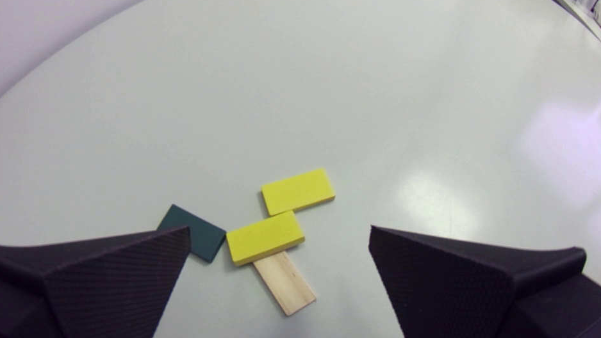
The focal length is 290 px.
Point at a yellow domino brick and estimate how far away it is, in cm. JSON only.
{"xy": [268, 236], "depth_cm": 16.1}
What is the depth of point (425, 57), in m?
0.252
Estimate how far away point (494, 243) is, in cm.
15.0
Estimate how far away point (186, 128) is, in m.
0.220
